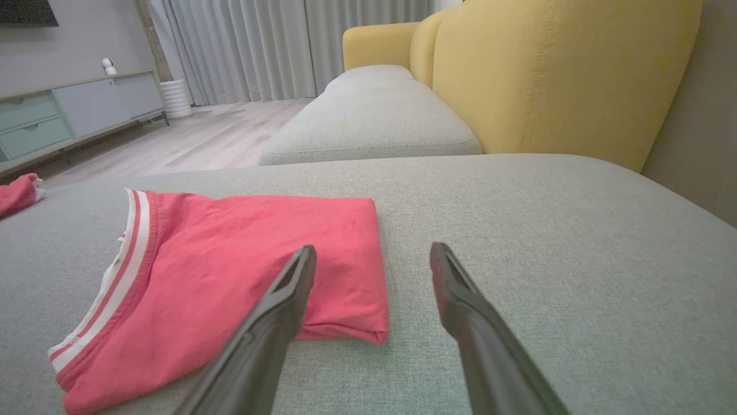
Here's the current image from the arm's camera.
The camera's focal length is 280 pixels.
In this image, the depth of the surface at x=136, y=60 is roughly 2.78 meters.
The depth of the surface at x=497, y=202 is 0.31 meters.
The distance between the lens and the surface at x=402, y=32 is 2.48 meters.
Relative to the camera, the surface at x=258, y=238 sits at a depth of 0.21 meters.
